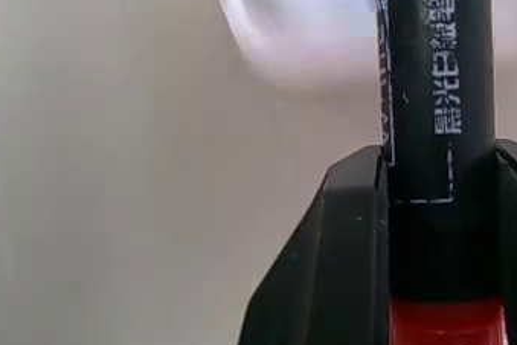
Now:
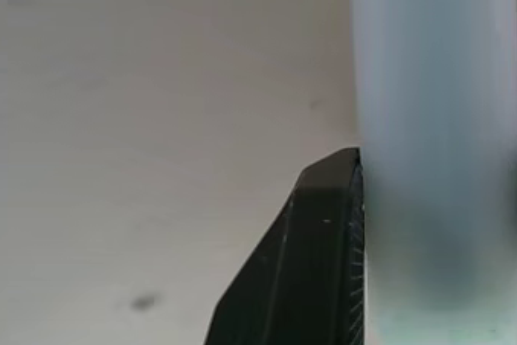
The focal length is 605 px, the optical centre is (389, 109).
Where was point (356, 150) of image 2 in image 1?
on the gripper
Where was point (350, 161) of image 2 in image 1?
on the gripper
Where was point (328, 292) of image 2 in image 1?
on the gripper
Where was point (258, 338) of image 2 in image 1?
on the gripper
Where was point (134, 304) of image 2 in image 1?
out of view
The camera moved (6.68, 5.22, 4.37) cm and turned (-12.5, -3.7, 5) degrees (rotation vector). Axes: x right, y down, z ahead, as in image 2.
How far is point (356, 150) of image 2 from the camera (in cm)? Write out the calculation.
In image 1: it moves with the camera, so can't triangulate
Depth ≈ 9.3 cm
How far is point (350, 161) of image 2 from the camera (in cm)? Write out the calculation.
In image 1: it moves with the camera, so can't triangulate
Depth ≈ 8.8 cm
